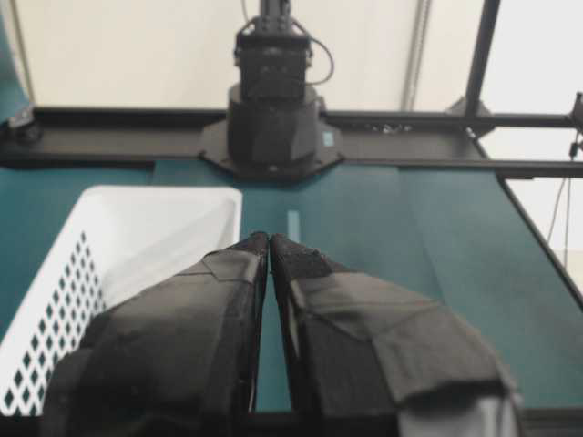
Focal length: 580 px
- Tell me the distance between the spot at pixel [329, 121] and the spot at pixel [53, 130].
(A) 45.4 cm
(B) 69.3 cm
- A
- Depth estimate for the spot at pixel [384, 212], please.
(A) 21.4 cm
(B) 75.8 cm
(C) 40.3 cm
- B
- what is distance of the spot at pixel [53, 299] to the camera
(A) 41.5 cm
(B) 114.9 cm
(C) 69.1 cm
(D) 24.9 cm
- A
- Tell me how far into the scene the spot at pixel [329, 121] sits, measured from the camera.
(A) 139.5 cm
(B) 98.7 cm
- B
